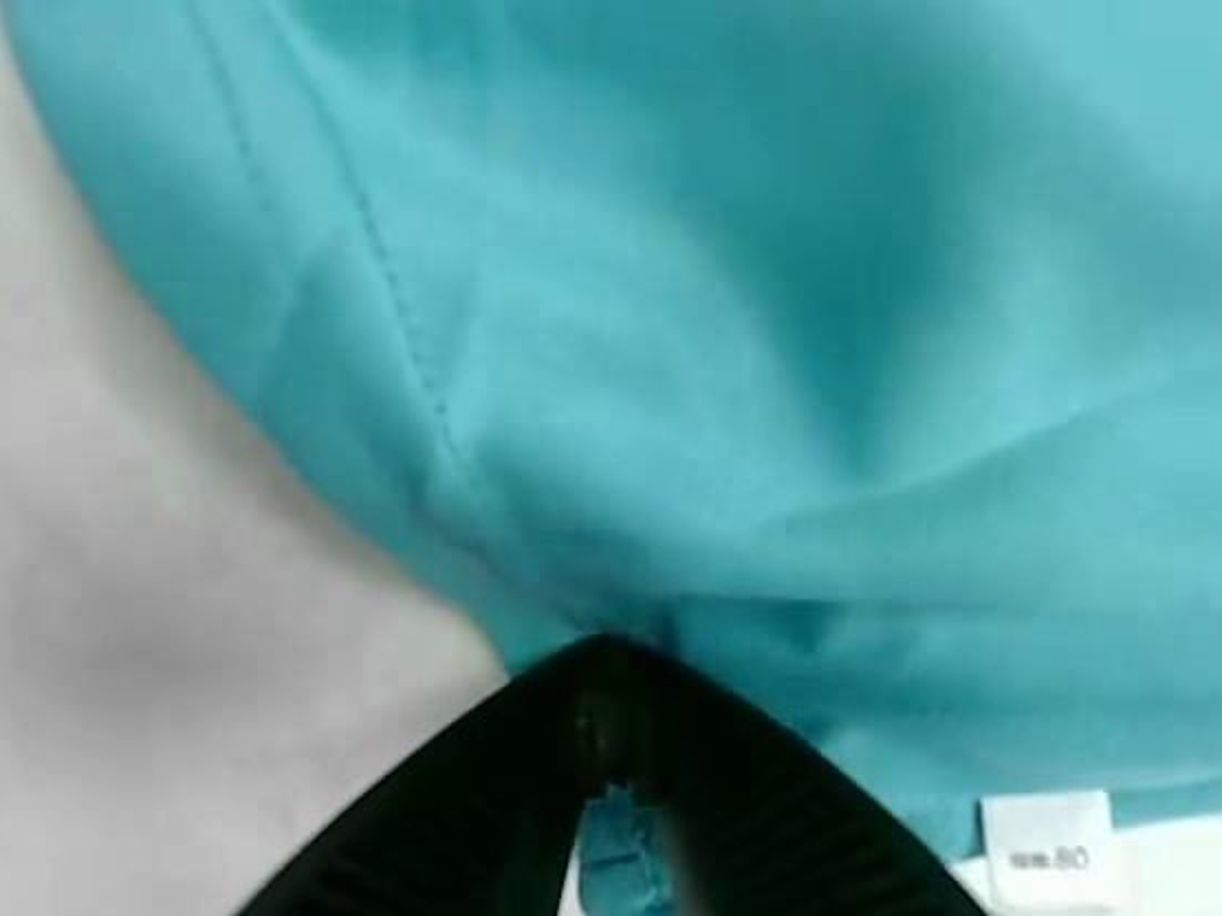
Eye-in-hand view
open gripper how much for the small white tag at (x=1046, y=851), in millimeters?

17 mm

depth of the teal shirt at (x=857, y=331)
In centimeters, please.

12.0 cm

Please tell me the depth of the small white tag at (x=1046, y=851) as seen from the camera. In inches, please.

5.4 in

